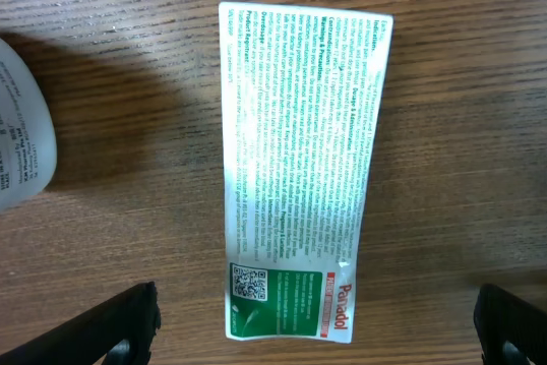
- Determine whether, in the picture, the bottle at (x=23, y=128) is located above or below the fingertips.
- above
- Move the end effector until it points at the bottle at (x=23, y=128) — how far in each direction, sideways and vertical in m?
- left 0.101 m, up 0.040 m
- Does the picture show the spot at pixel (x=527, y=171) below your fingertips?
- no
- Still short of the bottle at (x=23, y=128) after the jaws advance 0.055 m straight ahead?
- no
